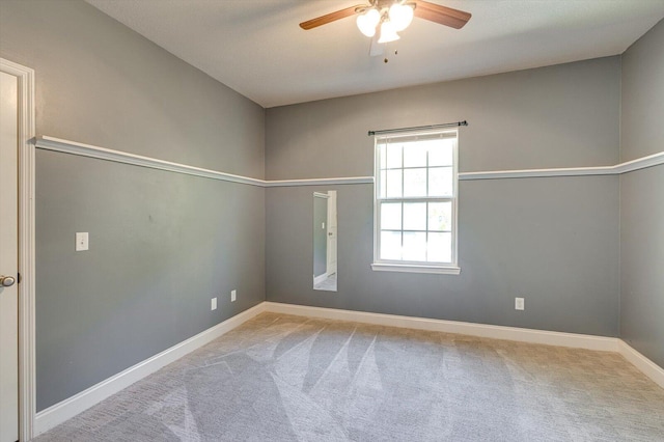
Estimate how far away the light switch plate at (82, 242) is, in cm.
201.2
